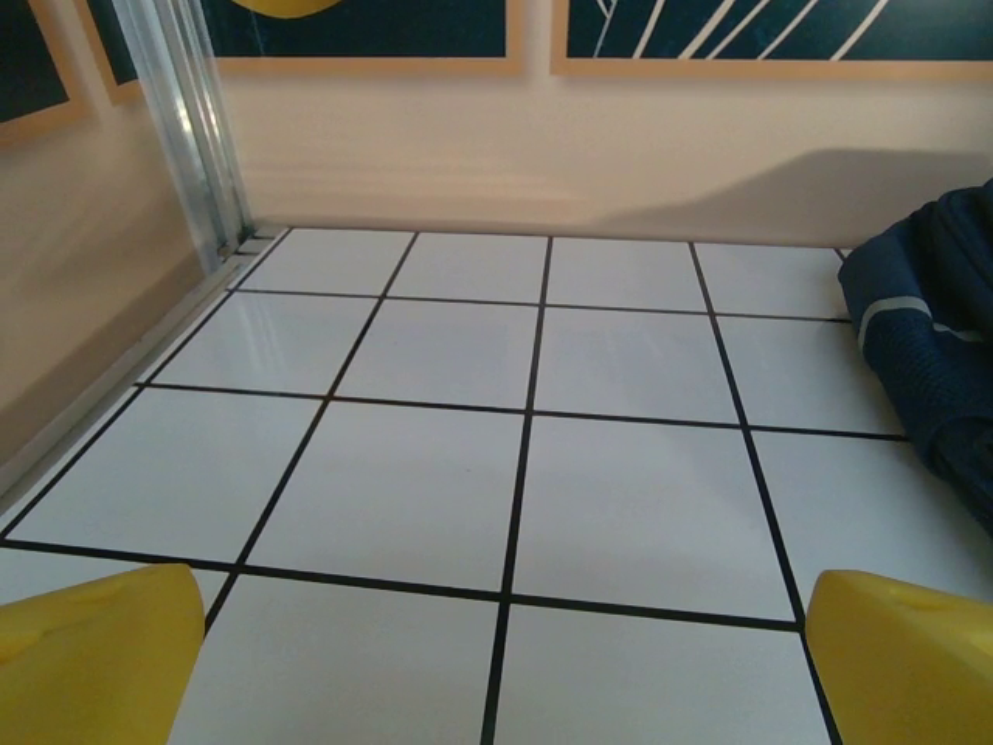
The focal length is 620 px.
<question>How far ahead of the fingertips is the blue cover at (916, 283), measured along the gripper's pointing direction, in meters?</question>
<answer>0.221 meters.</answer>
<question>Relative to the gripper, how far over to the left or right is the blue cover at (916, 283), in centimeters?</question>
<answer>Right: 20.5 centimeters.</answer>
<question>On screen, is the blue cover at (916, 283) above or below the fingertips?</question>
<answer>Above.</answer>
